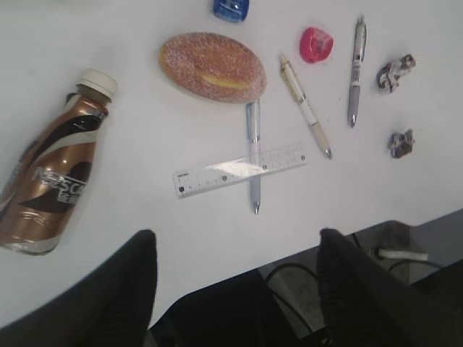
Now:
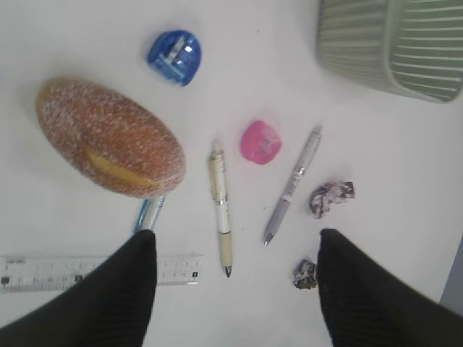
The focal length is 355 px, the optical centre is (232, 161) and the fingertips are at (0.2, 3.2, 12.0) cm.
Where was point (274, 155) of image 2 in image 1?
[330, 50]
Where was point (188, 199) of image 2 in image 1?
[276, 106]
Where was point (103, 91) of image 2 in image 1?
[196, 32]
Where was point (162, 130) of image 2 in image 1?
[240, 44]
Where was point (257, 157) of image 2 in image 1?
[317, 57]
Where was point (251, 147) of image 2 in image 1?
[309, 50]
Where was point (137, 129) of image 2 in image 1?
[225, 47]
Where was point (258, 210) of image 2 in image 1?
[335, 101]
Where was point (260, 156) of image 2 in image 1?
[319, 55]
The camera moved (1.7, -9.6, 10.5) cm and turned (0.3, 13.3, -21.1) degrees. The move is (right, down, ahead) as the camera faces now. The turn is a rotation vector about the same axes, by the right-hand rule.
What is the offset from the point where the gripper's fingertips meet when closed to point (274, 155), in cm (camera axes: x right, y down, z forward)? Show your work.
In image 1: (330, 50)
Lens distortion: small
With the camera's turn undone = (330, 50) rotated by (-0.3, -13.3, 21.1) degrees = (278, 83)
Shift in y = 83 − 155 = -72 px
Pixels from centre = 83 − 161 = -78 px
Depth = (focal length × move down − pixels from centre × move ahead) / shift = (355 × (-9.6) − (-78) × 10.5) / (-72) = (-3408 − (-819)) / (-72) = -2589 / (-72) = 36.0 cm
Right of the camera = (x − centre x) × depth / focal length = (274 − 232) × 36.0 / 355 = 4.3 cm
Down from the camera = (y − centre y) × depth / focal length = (155 − 161) × 36.0 / 355 = -0.6 cm
Offset = (right, down, depth) − fingertips = (4.3, -0.6, 36.0) − (0.2, 3.2, 12.0) = (4.1, -3.8, 24.0) cm
If I closed now, would that point be between the fingertips? no
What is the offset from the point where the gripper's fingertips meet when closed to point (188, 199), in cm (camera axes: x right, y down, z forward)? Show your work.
In image 1: (276, 106)
Lens distortion: small
With the camera's turn undone = (276, 106) rotated by (-0.3, -13.3, 21.1) degrees = (211, 113)
Shift in y = 113 − 199 = -86 px
Pixels from centre = 113 − 161 = -48 px
Depth = (focal length × move down − pixels from centre × move ahead) / shift = (355 × (-9.6) − (-48) × 10.5) / (-86) = (-3408 − (-504)) / (-86) = -2904 / (-86) = 33.8 cm
Right of the camera = (x − centre x) × depth / focal length = (188 − 232) × 33.8 / 355 = -4.2 cm
Down from the camera = (y − centre y) × depth / focal length = (199 − 161) × 33.8 / 355 = 3.6 cm
Offset = (right, down, depth) − fingertips = (-4.2, 3.6, 33.8) − (0.2, 3.2, 12.0) = (-4.4, 0.4, 21.8) cm
If I closed now, would that point be between the fingertips? no
